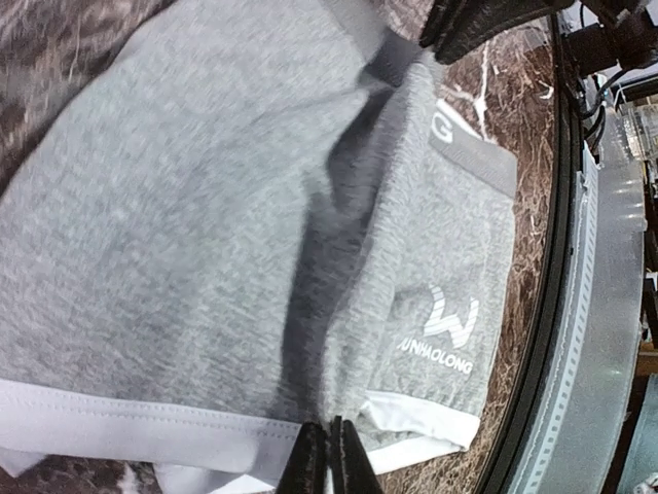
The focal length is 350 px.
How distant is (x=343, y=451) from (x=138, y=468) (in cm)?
7.9

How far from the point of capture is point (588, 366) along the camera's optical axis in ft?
0.950

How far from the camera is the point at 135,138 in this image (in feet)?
0.315

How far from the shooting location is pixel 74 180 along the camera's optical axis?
0.084m

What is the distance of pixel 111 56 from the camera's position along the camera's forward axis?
0.331 feet

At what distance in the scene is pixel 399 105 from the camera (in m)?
0.135

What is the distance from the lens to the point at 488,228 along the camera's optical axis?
0.614 feet

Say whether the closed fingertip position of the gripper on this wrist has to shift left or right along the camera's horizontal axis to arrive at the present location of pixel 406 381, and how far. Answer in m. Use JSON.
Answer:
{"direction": "right", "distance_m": 0.037}

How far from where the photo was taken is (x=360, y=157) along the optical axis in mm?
132

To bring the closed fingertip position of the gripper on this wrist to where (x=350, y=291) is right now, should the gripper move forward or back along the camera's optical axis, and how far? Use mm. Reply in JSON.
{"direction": "forward", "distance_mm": 20}

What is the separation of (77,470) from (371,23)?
23.1cm

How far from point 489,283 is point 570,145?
0.240 m

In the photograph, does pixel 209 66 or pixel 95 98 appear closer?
pixel 95 98

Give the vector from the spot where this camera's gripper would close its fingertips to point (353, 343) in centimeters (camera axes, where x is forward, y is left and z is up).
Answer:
(1.6, -0.8, 2.4)

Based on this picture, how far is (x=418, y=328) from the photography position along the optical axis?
15.3cm

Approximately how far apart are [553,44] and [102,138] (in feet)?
1.629

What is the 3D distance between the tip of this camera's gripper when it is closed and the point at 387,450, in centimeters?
7.1

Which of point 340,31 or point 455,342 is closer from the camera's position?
point 340,31

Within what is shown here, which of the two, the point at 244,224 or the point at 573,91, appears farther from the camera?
the point at 573,91

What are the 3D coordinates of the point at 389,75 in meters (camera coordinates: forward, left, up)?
(0.152, -0.033, 0.082)

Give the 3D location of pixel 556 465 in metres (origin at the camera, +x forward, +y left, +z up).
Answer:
(0.252, -0.238, -0.218)

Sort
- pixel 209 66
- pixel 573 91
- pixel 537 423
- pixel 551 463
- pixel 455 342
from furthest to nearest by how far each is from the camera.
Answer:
pixel 573 91, pixel 551 463, pixel 537 423, pixel 455 342, pixel 209 66

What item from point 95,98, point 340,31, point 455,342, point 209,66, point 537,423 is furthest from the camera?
point 537,423

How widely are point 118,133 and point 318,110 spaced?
74mm

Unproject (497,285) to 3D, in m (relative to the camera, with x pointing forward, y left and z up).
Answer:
(0.191, -0.105, -0.022)

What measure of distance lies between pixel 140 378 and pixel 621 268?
57.5cm

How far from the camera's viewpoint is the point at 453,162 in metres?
0.175
